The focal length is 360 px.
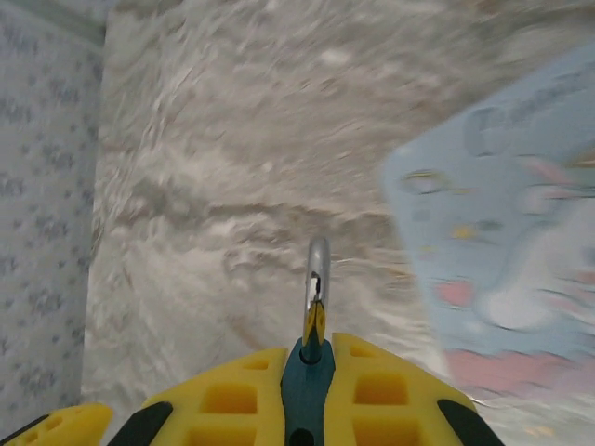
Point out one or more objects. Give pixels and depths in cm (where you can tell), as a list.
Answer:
- padlock [308,400]: 6.4 cm
- silver shackle [317,279]

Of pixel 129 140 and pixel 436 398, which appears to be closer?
pixel 436 398

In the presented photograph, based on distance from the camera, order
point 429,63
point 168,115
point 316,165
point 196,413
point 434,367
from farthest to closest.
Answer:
point 168,115 > point 316,165 > point 429,63 > point 434,367 > point 196,413

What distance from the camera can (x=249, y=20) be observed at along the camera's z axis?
0.386 m

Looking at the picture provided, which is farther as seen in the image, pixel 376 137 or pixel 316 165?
pixel 316 165

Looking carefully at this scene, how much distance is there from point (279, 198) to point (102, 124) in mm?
395

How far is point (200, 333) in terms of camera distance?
1.249 ft

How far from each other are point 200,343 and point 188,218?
0.449 feet

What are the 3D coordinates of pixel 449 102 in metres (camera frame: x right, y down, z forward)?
(0.105, -0.084, 0.252)

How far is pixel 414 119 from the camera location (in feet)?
0.872

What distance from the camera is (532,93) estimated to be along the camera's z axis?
15.8 centimetres

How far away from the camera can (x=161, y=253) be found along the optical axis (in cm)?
43.7

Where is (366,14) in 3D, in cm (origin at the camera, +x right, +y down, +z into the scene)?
(5.6, -17.3, 30.0)

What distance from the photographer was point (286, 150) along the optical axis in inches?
13.23

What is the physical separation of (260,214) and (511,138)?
23.0cm

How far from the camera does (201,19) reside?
43.9 centimetres

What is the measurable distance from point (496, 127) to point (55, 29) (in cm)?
71.5

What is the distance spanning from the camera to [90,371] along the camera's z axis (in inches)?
19.95
